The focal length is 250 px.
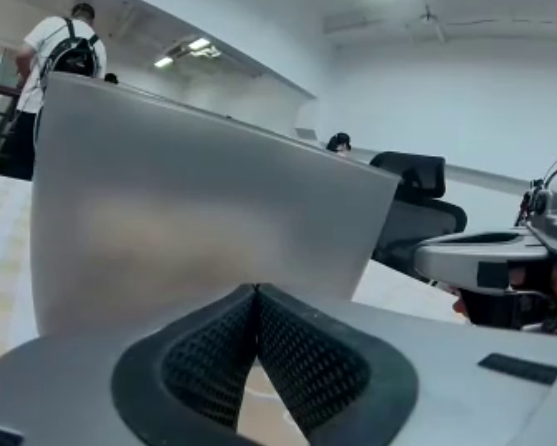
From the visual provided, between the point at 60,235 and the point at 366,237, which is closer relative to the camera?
the point at 60,235

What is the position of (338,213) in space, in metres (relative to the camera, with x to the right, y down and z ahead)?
(0.052, -0.007, 0.218)

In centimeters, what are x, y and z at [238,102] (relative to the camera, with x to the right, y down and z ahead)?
(-81.2, -248.4, 474.8)

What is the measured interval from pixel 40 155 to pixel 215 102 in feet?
18.723

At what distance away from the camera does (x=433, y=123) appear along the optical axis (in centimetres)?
298.9

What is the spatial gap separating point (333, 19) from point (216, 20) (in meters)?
2.093

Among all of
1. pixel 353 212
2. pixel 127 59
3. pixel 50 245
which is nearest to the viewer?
pixel 50 245

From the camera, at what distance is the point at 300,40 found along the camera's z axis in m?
3.294

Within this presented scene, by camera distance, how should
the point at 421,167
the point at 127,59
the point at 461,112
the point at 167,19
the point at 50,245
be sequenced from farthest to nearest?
the point at 127,59 > the point at 461,112 > the point at 167,19 > the point at 421,167 > the point at 50,245

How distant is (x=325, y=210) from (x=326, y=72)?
15.096 feet

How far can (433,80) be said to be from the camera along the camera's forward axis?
114.32 inches

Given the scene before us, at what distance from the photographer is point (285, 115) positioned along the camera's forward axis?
431.1cm

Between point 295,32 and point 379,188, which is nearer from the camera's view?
point 379,188

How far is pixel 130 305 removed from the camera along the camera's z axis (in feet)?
0.549

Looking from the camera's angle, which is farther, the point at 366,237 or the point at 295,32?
the point at 295,32

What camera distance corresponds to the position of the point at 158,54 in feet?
12.887

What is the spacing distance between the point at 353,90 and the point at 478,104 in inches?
74.15

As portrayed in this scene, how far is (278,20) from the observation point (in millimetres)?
2893

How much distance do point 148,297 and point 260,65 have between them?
3.718 meters

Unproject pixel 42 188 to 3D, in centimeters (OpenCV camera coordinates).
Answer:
(-14.3, -1.3, 11.6)

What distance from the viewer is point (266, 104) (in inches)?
175.06

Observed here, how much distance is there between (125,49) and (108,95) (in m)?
5.342

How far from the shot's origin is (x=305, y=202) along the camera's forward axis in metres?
0.199
